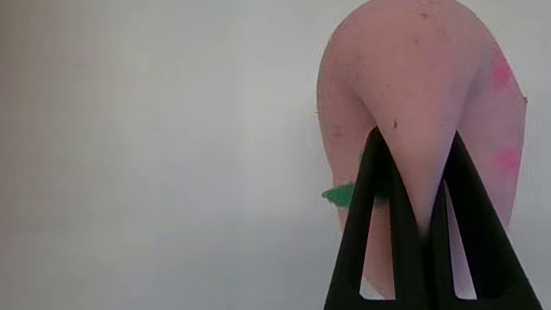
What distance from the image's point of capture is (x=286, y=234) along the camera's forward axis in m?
0.242

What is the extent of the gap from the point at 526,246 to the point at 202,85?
16.8cm

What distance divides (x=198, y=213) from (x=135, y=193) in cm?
2.9

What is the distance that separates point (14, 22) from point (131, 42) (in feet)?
0.165

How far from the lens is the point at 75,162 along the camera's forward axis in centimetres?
23.1

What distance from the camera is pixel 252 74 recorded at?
9.46 inches

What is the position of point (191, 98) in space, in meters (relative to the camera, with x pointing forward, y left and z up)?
(0.237, 0.036, 0.025)

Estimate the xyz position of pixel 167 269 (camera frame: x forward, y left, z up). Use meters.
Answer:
(0.236, 0.047, -0.051)

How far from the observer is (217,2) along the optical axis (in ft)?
0.781

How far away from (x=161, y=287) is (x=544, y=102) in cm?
20.1

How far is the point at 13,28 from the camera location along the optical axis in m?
0.229

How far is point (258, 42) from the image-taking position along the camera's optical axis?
0.789ft

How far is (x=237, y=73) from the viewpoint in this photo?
0.786 ft

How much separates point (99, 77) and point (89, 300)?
9.7 cm

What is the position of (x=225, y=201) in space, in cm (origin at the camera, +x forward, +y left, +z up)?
(23.9, 2.2, -2.1)

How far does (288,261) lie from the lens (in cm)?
24.2

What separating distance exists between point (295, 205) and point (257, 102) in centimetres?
5.0

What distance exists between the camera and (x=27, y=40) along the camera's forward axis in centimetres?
22.9
